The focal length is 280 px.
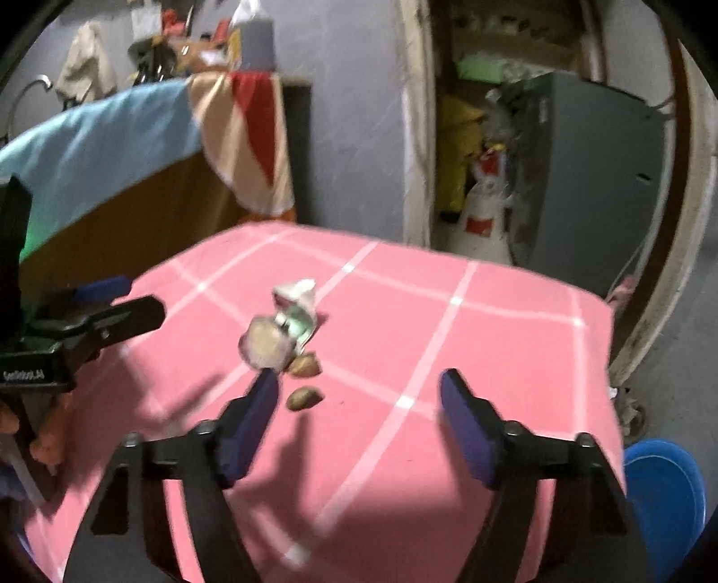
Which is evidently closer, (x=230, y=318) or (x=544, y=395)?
(x=544, y=395)

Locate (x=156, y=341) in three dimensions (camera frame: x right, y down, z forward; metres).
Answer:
(-0.171, 0.036, 0.189)

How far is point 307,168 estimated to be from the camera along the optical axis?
0.606 m

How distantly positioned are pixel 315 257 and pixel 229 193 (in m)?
0.227

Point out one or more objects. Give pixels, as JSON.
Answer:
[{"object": "blue bin", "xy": [664, 485]}]

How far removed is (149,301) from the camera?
112 millimetres

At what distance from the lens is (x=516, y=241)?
1.071 m

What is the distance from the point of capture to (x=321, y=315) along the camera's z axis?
217 mm

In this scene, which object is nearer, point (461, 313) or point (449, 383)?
point (449, 383)

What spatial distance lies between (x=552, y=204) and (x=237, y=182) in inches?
34.74

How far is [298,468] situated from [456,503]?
0.080 meters

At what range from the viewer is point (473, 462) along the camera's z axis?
7.0 cm

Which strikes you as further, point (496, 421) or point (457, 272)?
point (457, 272)

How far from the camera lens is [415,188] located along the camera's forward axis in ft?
1.808

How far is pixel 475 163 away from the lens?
3.940 ft

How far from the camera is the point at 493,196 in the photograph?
1.230m

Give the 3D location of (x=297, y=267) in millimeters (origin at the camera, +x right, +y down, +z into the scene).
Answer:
(-57, -31, 266)

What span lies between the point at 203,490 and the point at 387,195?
2.008 feet
